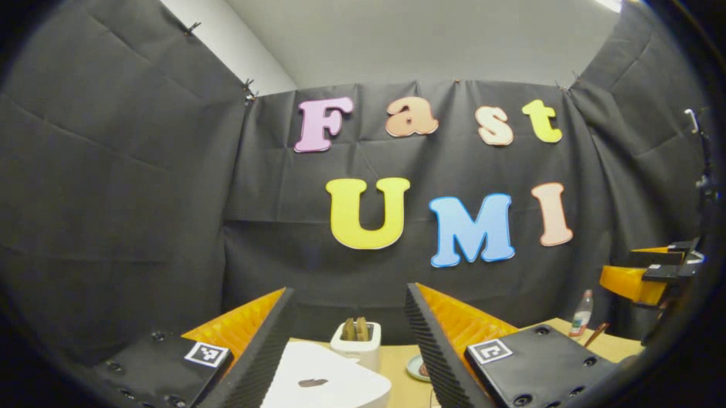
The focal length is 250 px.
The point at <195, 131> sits 92.2 centimeters from the camera.
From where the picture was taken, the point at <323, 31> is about 205.1 centimeters away.
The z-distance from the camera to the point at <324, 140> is 118.0 centimeters.
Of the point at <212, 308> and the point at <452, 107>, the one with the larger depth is the point at <452, 107>.
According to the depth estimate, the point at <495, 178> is 94.8 centimeters from the camera.
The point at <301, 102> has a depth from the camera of 129.0 centimeters.
